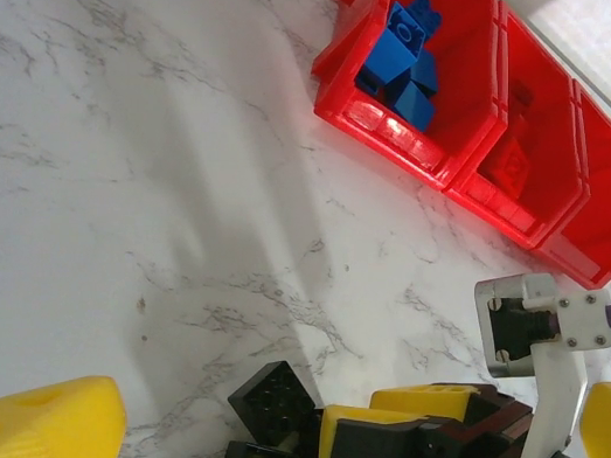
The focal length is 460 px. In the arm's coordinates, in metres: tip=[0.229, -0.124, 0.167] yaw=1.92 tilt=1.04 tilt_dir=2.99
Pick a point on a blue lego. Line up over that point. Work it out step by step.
Blue lego: at (394, 53)
Going straight down, the gripper lands at: (137, 411)
Gap right in the image ≈ 0.111 m
Gap up in the image ≈ 0.232 m
Image right, in the arm's axes = (cos(yaw), sin(yaw)) = (cos(1.92), sin(1.92)) = (-0.342, 0.940)
Image up, in the arm's axes = (-sin(yaw), cos(yaw)) = (-0.940, -0.342)
Move = gap right × image right + gap up × image up = 0.111 × (-0.342, 0.940) + 0.232 × (-0.940, -0.342) = (-0.256, 0.025) m
New position = tip + move = (0.229, -0.124) + (-0.256, 0.025) = (-0.027, -0.099) m
Distance to move = √((-0.256)² + 0.025²) = 0.257 m
Already lined up (within 0.02 m)? 0.257 ≥ 0.02, so no
